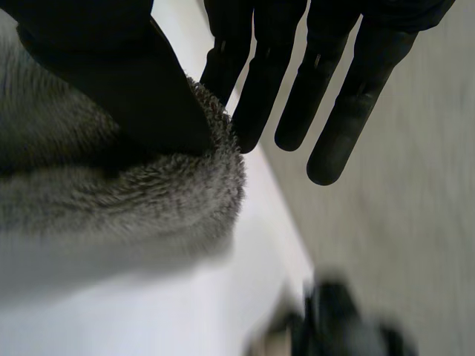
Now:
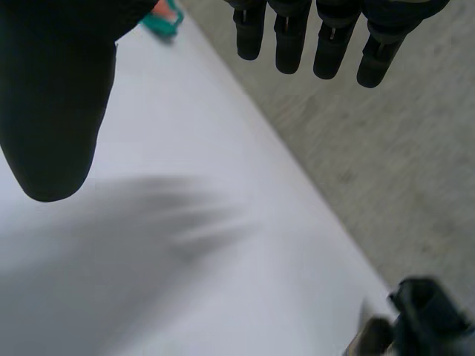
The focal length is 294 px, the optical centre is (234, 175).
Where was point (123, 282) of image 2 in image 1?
[33, 275]
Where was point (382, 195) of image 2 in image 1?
[331, 194]
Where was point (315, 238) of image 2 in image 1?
[256, 228]
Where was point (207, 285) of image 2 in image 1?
[127, 276]
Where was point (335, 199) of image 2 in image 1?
[289, 190]
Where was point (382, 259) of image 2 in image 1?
[318, 252]
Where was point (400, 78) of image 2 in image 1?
hidden
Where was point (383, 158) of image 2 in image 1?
hidden
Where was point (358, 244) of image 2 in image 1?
[300, 235]
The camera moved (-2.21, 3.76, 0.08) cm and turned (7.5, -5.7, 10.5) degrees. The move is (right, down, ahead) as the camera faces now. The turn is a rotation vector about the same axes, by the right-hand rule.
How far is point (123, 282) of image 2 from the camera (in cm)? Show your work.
Match in image 1: (33, 275)
Lens distortion: small
With the camera's turn undone = (33, 275) rotated by (-7.5, 5.7, -10.5) degrees = (87, 346)
Parallax in y = 346 − 282 = 64 px
Pixels from centre = 346 − 175 = 171 px
Depth = (focal length × move down − pixels from centre × move ahead) ÷ parallax = (294 × 3.76 − 171 × 0.08) ÷ 64 = (1105.44 − 13.68) ÷ 64 = 1091.76 ÷ 64 = 17.1 cm
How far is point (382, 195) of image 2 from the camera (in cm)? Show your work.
Match in image 1: (331, 194)
Lens distortion: small
With the camera's turn undone = (331, 194) rotated by (-7.5, 5.7, -10.5) degrees = (372, 213)
Parallax in y = 213 − 195 = 18 px
Pixels from centre = 213 − 175 = 38 px
Depth = (focal length × move down − pixels from centre × move ahead) ÷ parallax = (294 × 3.76 − 38 × 0.08) ÷ 18 = (1105.44 − 3.04) ÷ 18 = 1102.4 ÷ 18 = 61.2 cm
